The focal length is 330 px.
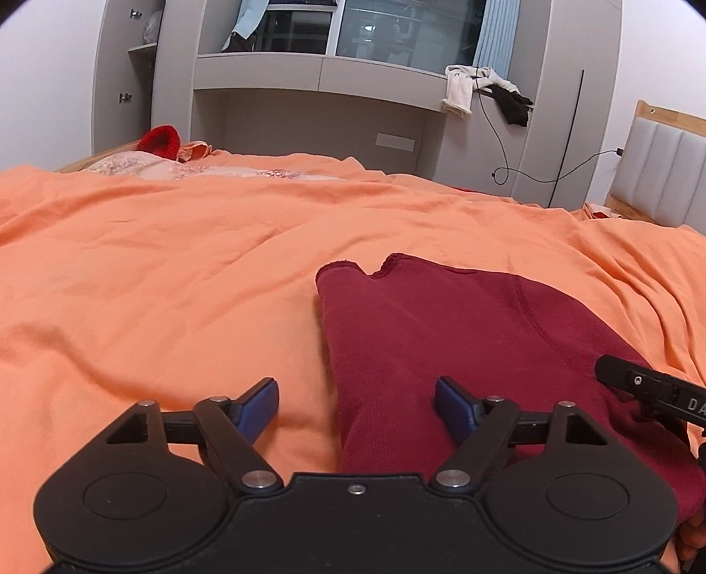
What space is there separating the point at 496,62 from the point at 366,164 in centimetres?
119.3

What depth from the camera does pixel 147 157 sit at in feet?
2.259

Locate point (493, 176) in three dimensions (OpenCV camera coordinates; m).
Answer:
(0.714, -0.718, 1.612)

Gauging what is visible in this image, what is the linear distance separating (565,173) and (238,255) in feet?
6.528

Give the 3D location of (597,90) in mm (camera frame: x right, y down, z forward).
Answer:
(1411, -1312, 1276)

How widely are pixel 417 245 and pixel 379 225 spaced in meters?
0.054

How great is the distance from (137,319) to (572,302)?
13.55 inches

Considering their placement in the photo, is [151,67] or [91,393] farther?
[151,67]

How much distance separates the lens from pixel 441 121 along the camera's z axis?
60.83 inches

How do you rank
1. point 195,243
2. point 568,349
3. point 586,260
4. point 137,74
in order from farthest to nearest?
point 137,74 → point 586,260 → point 195,243 → point 568,349

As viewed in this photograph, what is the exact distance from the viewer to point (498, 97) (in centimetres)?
137.2

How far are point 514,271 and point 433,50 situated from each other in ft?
8.230

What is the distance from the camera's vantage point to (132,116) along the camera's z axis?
57.37 inches

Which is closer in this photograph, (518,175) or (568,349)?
(568,349)

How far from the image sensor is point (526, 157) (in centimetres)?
155.1

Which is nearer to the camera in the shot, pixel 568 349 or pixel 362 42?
pixel 568 349

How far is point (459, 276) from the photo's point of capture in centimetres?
24.9

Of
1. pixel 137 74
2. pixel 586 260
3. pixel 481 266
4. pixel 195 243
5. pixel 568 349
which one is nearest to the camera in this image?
pixel 568 349

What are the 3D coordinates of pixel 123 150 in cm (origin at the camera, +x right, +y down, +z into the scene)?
(-84.9, -55.4, 83.1)

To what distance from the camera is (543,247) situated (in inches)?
17.84

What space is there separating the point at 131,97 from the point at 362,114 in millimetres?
1564

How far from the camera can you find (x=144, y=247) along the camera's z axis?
284 mm

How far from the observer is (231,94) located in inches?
69.94
